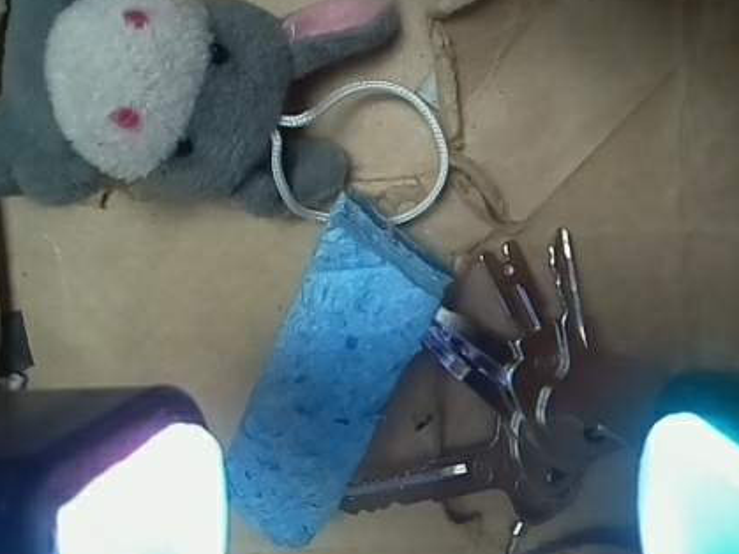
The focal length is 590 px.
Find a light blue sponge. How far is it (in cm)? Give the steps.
Location: (369, 297)
Endpoints: (265, 533), (397, 232)
Apparent size = √((397 − 265)² + (533 − 232)²) = 329 px
Physical size ≈ 6.9 cm
Depth = focal length × physical size ÷ apparent size = 590 × 6.9 ÷ 329 = 12.4 cm
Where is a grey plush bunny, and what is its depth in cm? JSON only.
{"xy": [150, 85], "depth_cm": 9.1}
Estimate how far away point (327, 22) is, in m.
0.117
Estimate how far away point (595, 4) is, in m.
0.127
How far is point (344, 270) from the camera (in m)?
0.114
